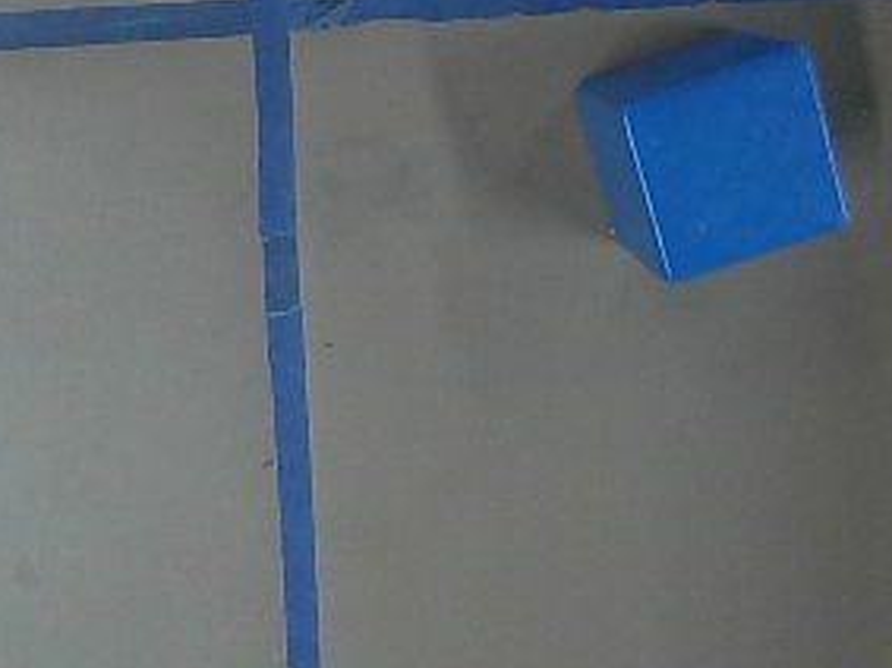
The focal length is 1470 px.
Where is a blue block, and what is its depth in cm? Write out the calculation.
Position in the image: (710, 143)
Endpoints: (602, 187), (823, 121)
Size in the image = sqrt((823 - 602)^2 + (187 - 121)^2) = 231 px
Real size: about 5.9 cm
Depth = focal length * real size / size in the image = 1470 * 5.9 / 231 = 37.5 cm
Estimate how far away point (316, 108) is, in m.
0.406
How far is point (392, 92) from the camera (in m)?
0.406
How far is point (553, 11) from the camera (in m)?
0.402
